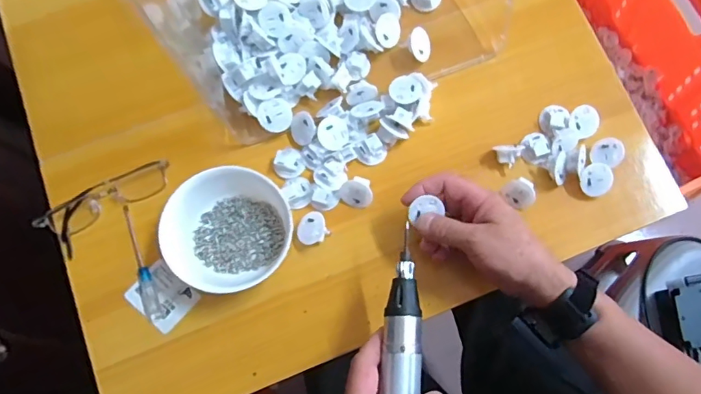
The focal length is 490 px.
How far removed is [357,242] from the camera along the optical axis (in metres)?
0.485

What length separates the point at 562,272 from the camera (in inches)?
15.00

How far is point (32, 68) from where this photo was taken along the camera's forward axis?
0.611m

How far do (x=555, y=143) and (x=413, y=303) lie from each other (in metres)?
0.224

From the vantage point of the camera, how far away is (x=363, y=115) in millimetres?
504

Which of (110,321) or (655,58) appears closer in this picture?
(110,321)

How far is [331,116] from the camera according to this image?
1.660 ft

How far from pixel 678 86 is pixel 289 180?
792mm

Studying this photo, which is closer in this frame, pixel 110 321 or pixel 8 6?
pixel 110 321

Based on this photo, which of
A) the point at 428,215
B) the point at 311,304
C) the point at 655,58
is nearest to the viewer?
the point at 428,215

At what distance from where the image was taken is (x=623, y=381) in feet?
1.172

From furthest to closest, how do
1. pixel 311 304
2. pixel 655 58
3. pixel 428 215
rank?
1. pixel 655 58
2. pixel 311 304
3. pixel 428 215

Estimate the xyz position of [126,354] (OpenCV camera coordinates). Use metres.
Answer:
(-0.201, 0.147, 0.482)

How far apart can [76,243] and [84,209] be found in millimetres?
34

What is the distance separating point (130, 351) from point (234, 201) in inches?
6.56

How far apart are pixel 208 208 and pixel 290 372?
0.578ft

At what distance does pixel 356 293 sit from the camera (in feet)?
1.556

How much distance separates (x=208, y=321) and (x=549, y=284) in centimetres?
31.9

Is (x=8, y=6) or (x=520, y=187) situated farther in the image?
(x=8, y=6)

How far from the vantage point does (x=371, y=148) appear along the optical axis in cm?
50.2

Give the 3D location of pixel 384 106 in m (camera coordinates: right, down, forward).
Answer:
(0.038, -0.091, 0.509)

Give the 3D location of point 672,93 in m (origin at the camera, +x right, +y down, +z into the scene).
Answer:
(0.625, -0.204, 0.880)

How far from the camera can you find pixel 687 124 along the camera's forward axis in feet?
2.888
